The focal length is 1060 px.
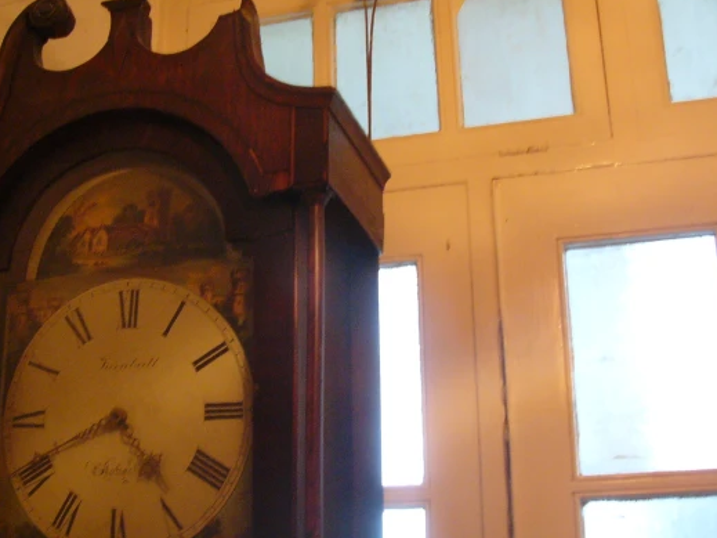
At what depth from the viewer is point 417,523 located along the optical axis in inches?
60.3

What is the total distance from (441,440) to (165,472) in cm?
51

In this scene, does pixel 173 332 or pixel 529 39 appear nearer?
pixel 173 332

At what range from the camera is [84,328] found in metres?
1.24

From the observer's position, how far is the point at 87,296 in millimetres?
1252

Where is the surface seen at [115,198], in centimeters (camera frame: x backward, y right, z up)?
(-129, -30, 9)

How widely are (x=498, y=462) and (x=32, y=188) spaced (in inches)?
29.1

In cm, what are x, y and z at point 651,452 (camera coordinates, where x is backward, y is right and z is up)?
(-149, 41, -26)

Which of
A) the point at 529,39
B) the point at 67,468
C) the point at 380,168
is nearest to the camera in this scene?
the point at 67,468

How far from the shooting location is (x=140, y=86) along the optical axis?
1269mm

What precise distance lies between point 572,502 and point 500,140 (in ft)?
1.84

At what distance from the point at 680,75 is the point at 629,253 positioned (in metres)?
0.30

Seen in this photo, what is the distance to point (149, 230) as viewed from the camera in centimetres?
126

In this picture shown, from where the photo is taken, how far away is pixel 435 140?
169cm

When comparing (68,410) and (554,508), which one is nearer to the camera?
(68,410)

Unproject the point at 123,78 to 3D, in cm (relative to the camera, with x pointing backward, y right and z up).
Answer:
(-128, -28, 23)

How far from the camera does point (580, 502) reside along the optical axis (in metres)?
1.48

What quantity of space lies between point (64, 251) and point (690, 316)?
879 mm

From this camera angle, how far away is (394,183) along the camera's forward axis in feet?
5.49

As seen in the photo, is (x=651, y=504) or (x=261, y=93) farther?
(x=651, y=504)

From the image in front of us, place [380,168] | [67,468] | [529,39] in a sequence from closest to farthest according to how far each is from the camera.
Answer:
[67,468] → [380,168] → [529,39]

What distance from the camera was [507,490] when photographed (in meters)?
1.50

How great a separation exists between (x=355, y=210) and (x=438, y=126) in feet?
1.51
